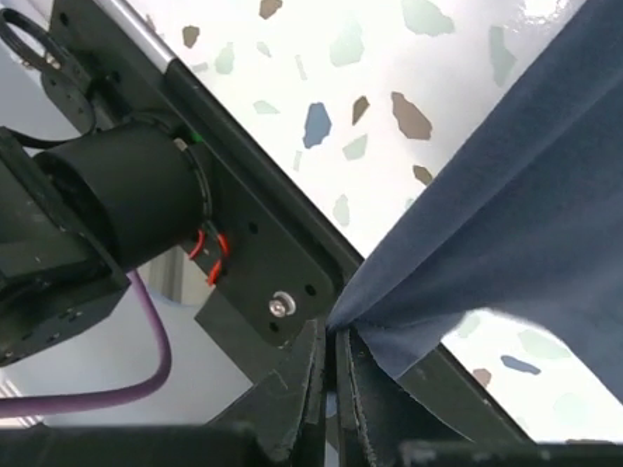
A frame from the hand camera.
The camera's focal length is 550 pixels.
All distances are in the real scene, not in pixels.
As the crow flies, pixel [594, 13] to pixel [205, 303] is 25 cm.
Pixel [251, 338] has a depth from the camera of 31 cm.
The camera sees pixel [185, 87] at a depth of 26 cm.
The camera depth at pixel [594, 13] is 13 cm.
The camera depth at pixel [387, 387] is 9 cm.
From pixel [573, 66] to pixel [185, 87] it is 18 cm.
